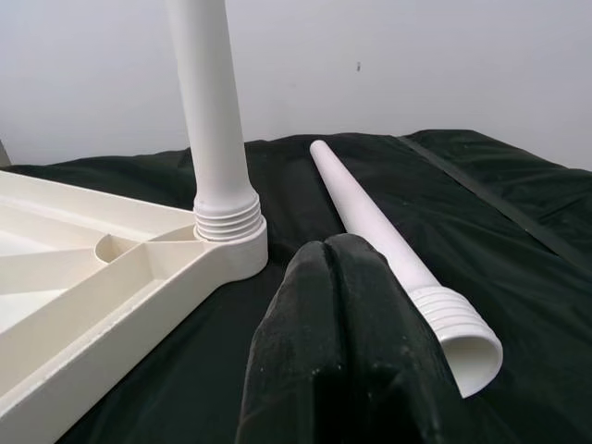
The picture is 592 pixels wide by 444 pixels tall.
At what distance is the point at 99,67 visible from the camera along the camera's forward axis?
1.589 feet

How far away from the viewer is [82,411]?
0.575ft

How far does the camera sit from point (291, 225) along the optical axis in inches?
12.50

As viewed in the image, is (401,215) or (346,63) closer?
(401,215)

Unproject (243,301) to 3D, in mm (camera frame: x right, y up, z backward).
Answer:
(-34, -56, -247)

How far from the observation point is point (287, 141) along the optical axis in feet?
1.709

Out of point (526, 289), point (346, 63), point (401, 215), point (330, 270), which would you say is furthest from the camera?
point (346, 63)

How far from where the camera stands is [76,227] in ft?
1.027

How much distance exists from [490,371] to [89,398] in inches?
7.37

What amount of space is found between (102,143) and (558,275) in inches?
21.21

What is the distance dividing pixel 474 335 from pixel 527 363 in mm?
65

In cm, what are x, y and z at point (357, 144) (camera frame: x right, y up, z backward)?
(8.5, 9.9, -51.7)

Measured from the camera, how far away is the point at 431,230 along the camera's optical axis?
0.299 metres

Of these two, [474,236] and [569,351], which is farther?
[474,236]

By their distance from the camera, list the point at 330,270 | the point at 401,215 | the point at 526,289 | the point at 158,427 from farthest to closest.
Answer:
the point at 401,215
the point at 526,289
the point at 158,427
the point at 330,270

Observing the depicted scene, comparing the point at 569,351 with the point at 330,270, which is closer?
the point at 330,270

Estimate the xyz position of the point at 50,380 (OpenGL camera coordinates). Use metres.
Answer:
(-0.105, -0.070, -0.159)

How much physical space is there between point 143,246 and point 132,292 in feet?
0.106

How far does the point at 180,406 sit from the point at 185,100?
16.6cm

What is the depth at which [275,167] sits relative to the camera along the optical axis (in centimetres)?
45.4

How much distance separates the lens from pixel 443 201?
353 millimetres

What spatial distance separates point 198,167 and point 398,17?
1.290ft

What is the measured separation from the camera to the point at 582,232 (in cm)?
29.8
